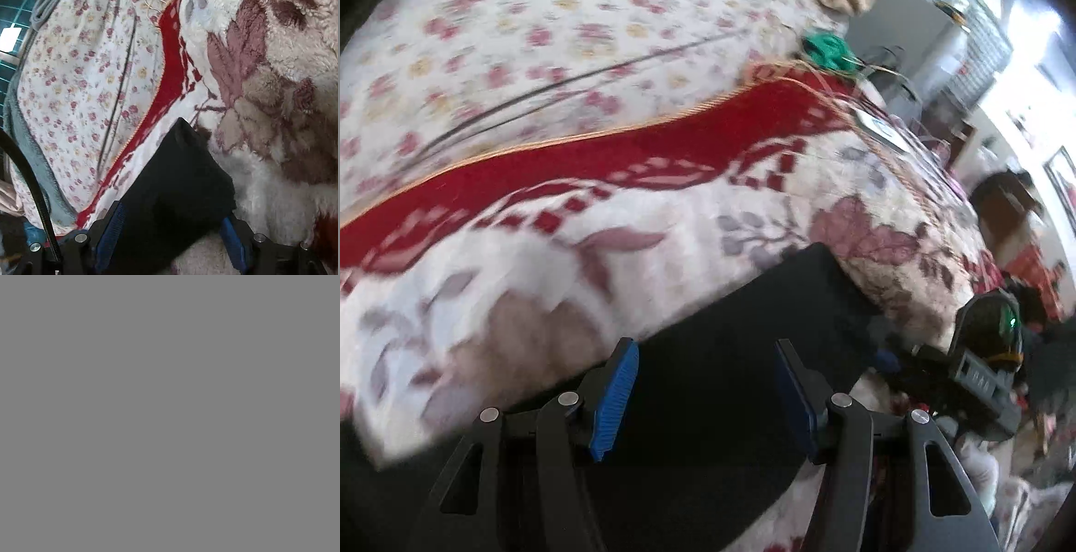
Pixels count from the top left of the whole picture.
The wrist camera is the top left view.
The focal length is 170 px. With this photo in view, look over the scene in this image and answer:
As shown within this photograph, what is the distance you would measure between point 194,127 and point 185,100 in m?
0.093

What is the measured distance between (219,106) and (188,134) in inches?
2.70

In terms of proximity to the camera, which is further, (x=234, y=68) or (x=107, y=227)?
(x=234, y=68)

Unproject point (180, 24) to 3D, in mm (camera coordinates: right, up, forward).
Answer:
(18, 180, 224)

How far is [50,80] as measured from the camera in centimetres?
45.6

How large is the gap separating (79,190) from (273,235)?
642mm

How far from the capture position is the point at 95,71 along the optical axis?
0.454 m

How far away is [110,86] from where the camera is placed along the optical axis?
43.2 cm

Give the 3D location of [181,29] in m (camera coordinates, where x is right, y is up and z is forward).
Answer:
(0.019, 0.173, 0.229)

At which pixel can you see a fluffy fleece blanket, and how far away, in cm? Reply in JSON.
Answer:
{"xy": [302, 131], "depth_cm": 7.7}

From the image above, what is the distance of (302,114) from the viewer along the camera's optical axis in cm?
7.3

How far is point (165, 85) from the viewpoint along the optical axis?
0.384 metres

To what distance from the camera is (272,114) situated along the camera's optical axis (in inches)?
4.16

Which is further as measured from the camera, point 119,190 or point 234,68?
point 119,190

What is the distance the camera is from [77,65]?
0.449m

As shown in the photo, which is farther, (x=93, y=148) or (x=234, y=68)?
(x=93, y=148)

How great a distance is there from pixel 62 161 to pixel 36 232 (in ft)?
3.256

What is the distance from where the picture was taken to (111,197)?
313 millimetres

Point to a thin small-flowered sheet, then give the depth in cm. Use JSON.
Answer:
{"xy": [84, 76], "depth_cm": 46.7}
